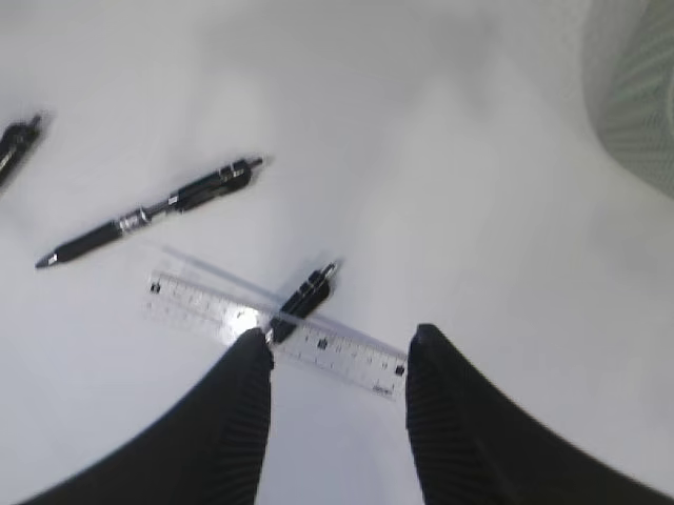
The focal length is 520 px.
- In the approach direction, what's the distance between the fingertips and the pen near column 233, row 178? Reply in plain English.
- The fingertips would draw even with the pen near column 233, row 178 after a forward move of 0.184 meters.
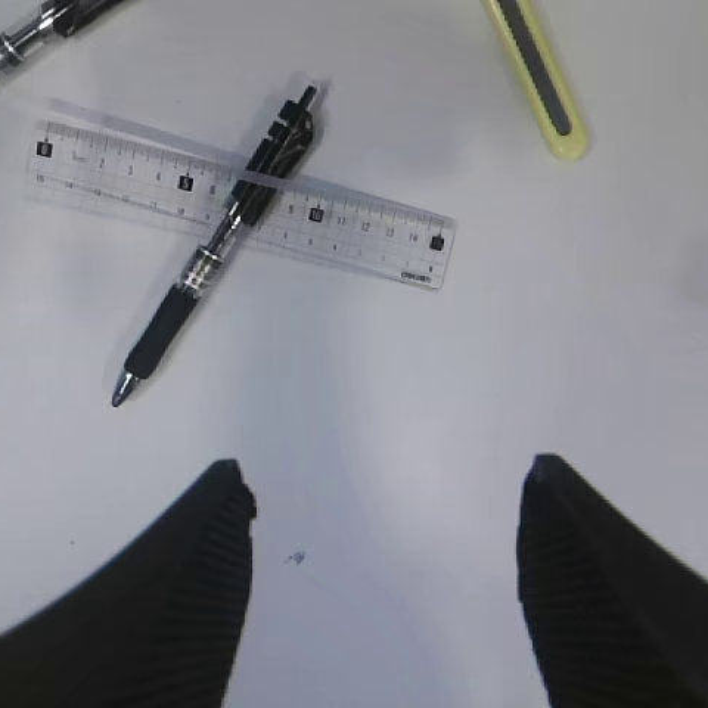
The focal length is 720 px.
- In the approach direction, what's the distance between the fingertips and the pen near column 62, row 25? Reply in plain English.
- The fingertips would draw even with the pen near column 62, row 25 after a forward move of 0.196 meters.
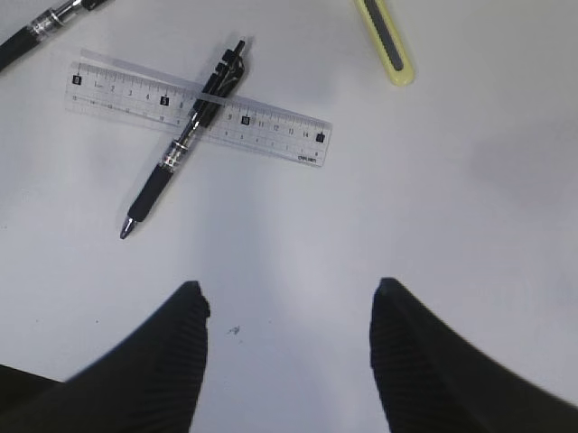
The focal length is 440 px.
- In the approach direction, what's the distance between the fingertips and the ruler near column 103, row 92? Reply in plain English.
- The fingertips would draw even with the ruler near column 103, row 92 after a forward move of 0.172 meters.
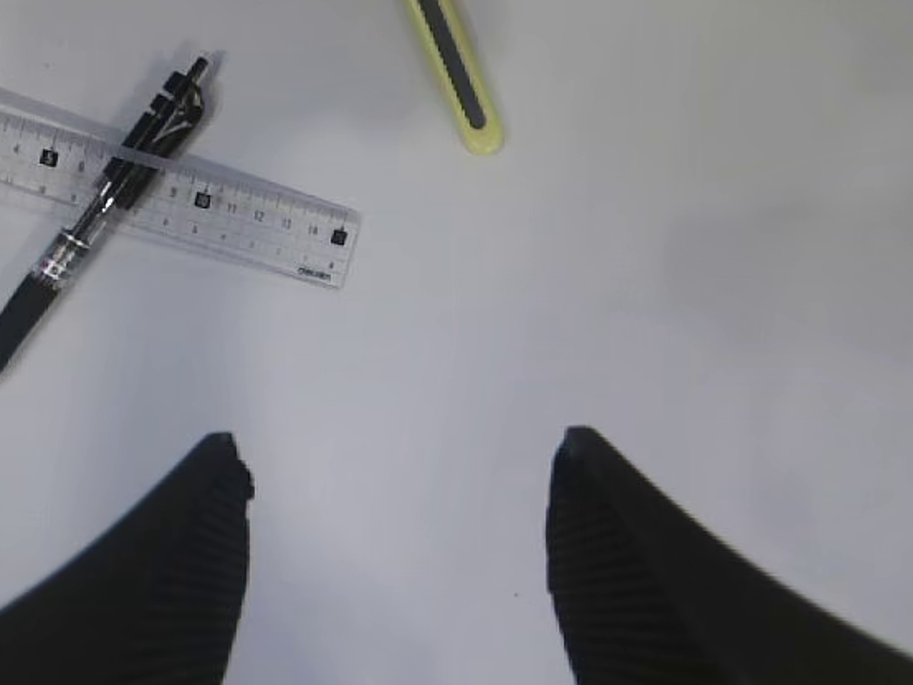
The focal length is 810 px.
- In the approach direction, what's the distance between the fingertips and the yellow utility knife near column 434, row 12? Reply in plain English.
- The fingertips would draw even with the yellow utility knife near column 434, row 12 after a forward move of 0.202 meters.
